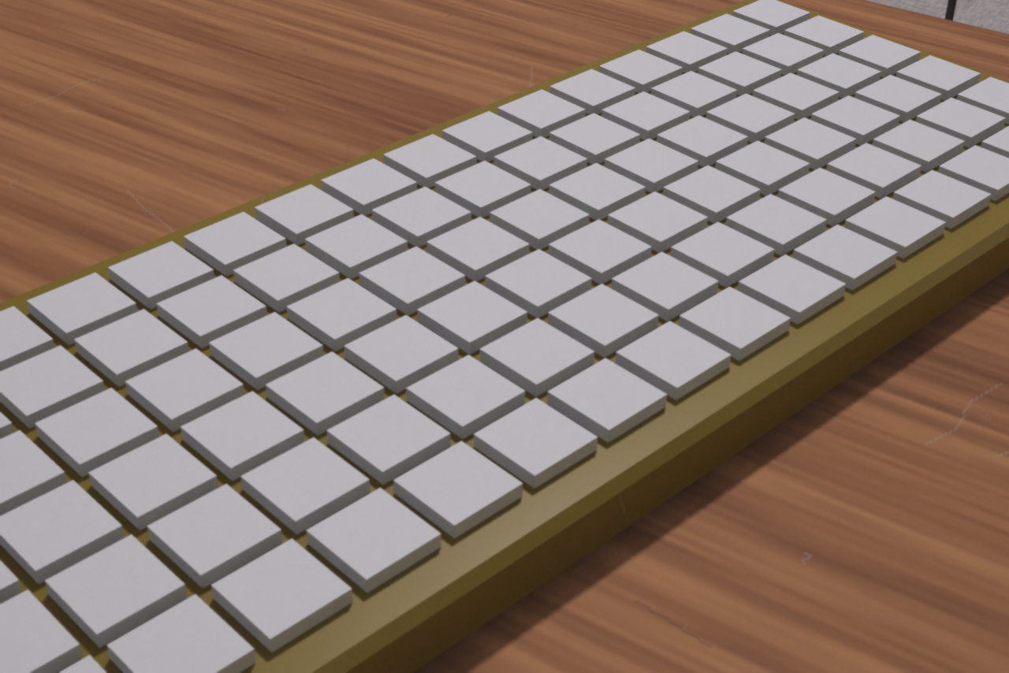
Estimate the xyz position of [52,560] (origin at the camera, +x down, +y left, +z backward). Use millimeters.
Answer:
(37, 74, -240)

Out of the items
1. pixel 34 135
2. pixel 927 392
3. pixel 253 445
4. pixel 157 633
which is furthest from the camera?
pixel 34 135

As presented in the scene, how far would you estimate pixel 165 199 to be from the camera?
1.220ft

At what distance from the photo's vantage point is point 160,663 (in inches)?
8.74

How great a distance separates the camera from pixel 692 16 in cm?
47.2

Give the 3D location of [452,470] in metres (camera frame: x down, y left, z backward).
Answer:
(0.024, 0.009, -0.260)

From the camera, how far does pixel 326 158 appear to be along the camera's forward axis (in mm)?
390

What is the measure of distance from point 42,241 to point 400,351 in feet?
0.378

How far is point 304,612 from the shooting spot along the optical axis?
23.1cm

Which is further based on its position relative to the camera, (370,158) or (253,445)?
(370,158)

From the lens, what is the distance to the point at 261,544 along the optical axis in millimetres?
245

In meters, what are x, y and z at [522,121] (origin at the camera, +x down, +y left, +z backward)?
(-0.055, -0.005, -0.373)

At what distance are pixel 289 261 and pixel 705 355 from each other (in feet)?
0.302

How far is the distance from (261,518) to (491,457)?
1.72 inches

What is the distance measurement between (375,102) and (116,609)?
21.8 cm

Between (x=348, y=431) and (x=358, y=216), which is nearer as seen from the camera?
(x=348, y=431)

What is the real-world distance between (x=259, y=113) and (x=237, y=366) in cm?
14.5

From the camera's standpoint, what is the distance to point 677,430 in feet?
0.899

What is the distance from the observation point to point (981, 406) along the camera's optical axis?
0.997 ft

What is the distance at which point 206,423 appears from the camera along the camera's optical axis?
270 mm

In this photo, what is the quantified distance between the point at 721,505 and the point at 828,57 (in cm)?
17.4

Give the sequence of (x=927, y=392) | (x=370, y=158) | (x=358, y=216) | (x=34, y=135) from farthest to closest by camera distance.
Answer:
1. (x=34, y=135)
2. (x=370, y=158)
3. (x=358, y=216)
4. (x=927, y=392)

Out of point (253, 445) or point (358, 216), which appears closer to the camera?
point (253, 445)
